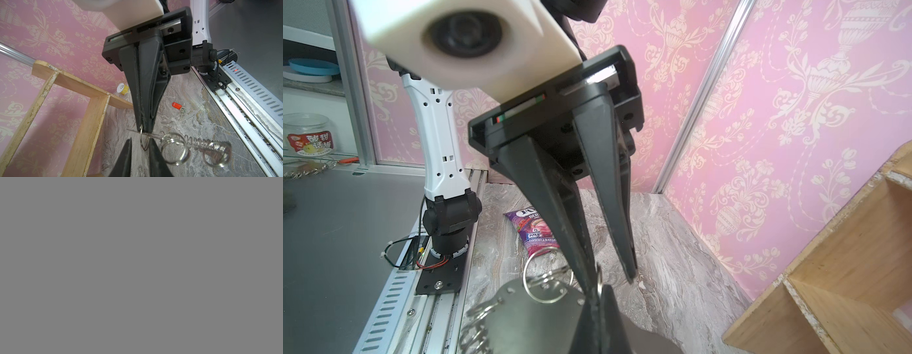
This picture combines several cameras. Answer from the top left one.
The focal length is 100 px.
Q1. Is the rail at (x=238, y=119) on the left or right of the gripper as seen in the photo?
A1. right

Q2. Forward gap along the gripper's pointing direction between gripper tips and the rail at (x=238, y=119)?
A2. 17.1 centimeters.

